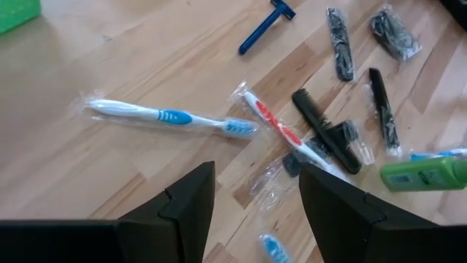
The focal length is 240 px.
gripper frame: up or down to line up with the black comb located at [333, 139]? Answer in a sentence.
In the tool frame, pointing straight at the black comb located at [333, 139] requires the gripper to move down.
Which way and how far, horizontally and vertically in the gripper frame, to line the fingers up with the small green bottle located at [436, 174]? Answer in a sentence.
Go 213 millimeters to the right and 75 millimeters down.
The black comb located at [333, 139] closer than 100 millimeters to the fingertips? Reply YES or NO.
NO
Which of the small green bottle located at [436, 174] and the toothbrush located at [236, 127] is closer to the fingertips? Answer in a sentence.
Go with the toothbrush.
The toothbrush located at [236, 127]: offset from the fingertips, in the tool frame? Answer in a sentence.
In the end effector's own frame, reaching the toothbrush located at [236, 127] takes a move of 9 millimeters to the left, 23 millimeters down and 138 millimeters forward.
